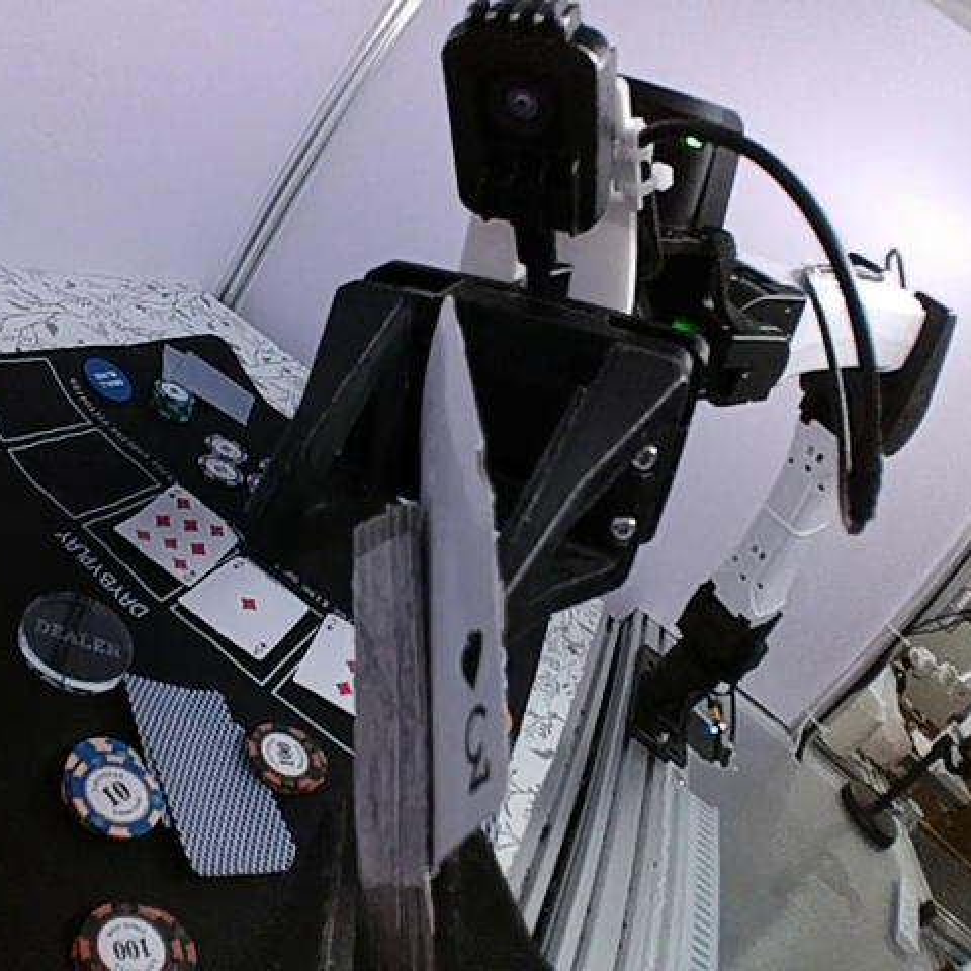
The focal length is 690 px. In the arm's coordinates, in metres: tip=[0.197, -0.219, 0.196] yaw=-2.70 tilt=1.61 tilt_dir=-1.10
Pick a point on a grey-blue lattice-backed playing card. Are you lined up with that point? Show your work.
Grey-blue lattice-backed playing card: at (227, 820)
Going straight down, the gripper lands: below the image
Error right in the image ≈ 0.023 m
Error up in the image ≈ 0.132 m
Image right, in the arm's axes = (cos(yaw), sin(yaw)) = (cos(-2.70), sin(-2.70)) = (-0.904, -0.427)
Image up, in the arm's axes = (-sin(yaw), cos(yaw)) = (0.427, -0.904)
Move = error right × image right + error up × image up = 0.023 × (-0.904, -0.427) + 0.132 × (0.427, -0.904) = (0.036, -0.129) m
Target = tip + move = (0.197, -0.219) + (0.036, -0.129) = (0.233, -0.348) m
Distance to move = √(0.036² + (-0.129)²) = 0.134 m
Lined up (within 0.02 m)? 0.134 ≥ 0.02, so no
